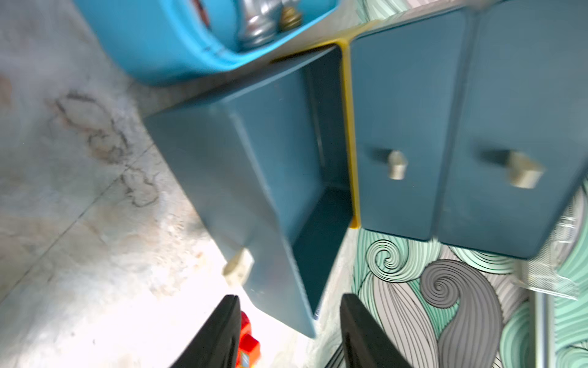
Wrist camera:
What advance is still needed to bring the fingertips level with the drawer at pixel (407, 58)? Approx. 100 millimetres.
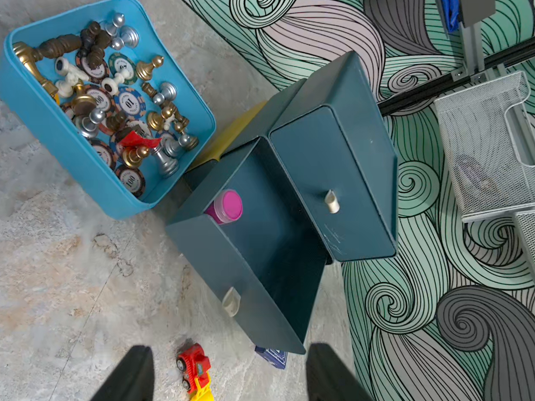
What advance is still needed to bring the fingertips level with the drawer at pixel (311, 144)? Approx. 227 millimetres.
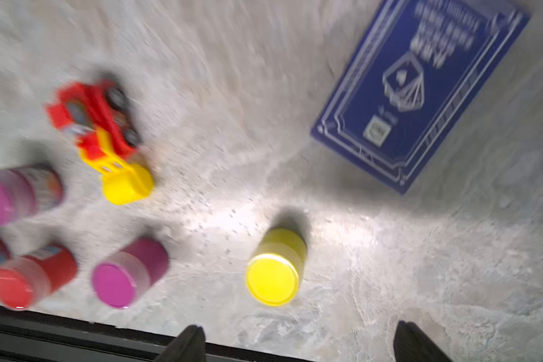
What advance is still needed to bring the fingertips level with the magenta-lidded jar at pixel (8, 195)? Approx. 75 millimetres.
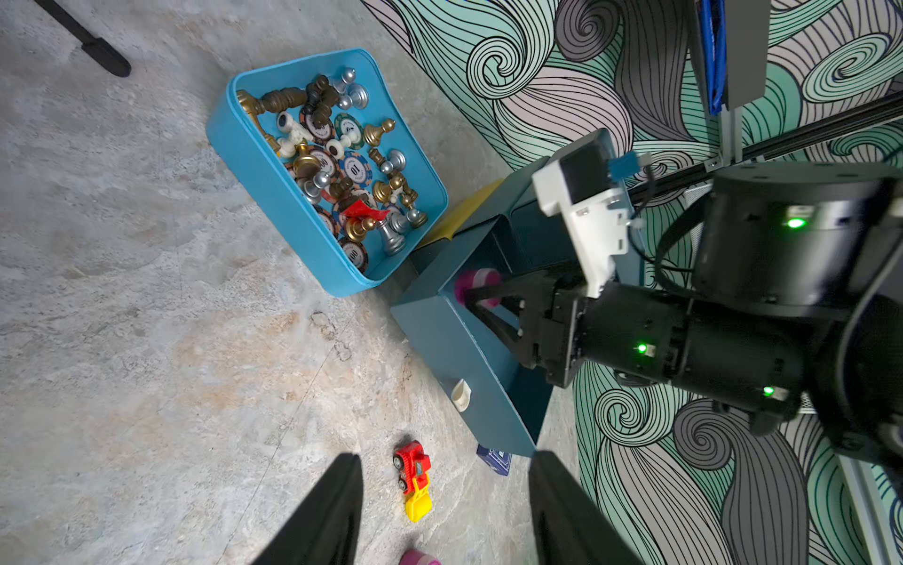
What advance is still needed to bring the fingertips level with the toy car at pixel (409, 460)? Approx. 158 millimetres.
